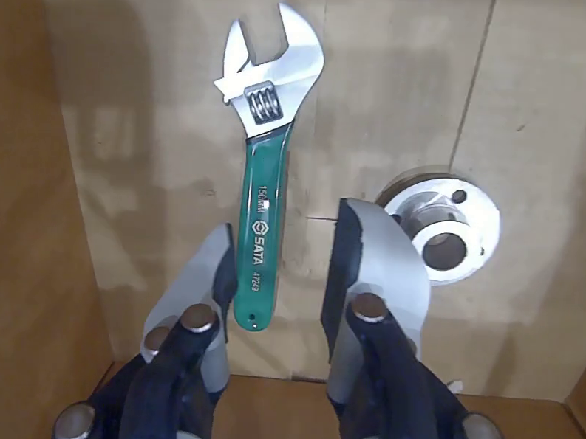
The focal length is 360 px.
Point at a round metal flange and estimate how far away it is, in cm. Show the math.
Position in the image: (448, 219)
Edges: (422, 178), (478, 268)
Span in pixels = √((478 − 422)² + (268 − 178)²) = 106 px
Real span ≈ 4.5 cm
Depth = focal length × real span ÷ span in pixels = 360 × 4.5 ÷ 106 = 15.3 cm
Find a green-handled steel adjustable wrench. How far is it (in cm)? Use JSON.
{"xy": [267, 94], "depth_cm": 13.9}
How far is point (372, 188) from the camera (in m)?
0.161
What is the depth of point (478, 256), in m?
0.146
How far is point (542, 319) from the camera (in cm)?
18.3
